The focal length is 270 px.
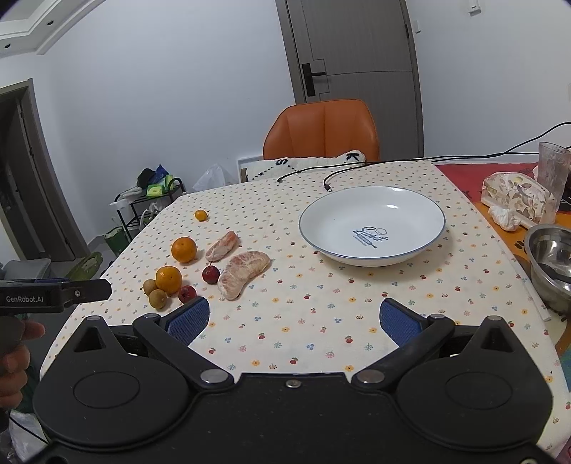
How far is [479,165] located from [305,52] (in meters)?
1.429

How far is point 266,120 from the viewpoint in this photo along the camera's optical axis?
1746 millimetres

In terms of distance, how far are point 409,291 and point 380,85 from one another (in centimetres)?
173.6

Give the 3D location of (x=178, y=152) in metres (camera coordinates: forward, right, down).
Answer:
(1.886, -0.899, -0.648)

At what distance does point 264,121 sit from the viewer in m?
1.750

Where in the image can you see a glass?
(551, 168)

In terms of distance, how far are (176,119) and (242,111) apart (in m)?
0.530

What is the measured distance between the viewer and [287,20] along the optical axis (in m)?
1.345

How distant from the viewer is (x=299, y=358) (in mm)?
232

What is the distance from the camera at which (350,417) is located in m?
0.043

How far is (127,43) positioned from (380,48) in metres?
1.917

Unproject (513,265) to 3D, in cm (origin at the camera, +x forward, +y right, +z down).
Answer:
(25.4, 28.1, 3.8)

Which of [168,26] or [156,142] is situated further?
[156,142]

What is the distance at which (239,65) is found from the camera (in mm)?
1538

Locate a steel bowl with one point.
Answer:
(551, 264)

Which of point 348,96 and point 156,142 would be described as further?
point 156,142

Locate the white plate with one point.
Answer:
(421, 243)

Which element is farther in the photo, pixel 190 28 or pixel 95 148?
pixel 95 148

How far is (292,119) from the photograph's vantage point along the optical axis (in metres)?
1.025

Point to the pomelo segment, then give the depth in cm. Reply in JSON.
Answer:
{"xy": [243, 275], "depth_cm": 34.2}

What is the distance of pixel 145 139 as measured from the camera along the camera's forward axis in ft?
5.992
